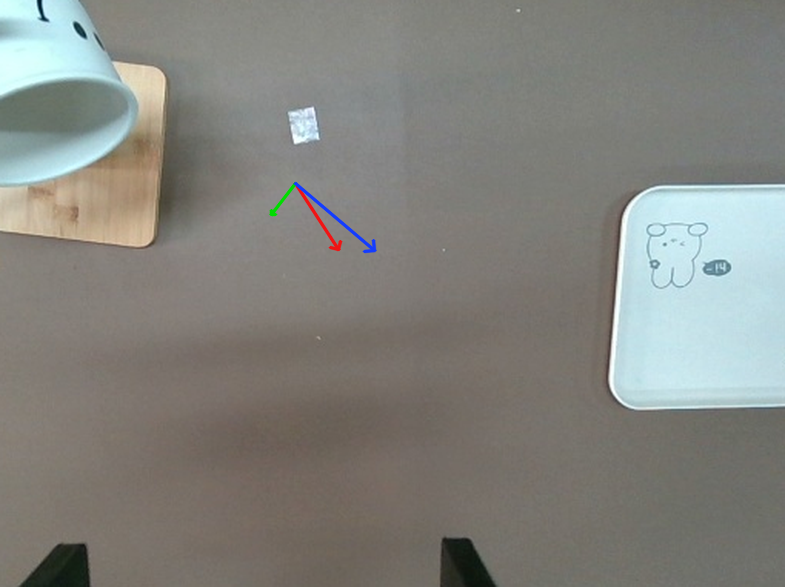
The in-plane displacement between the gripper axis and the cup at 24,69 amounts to 0.112 metres left and 0.166 metres up.
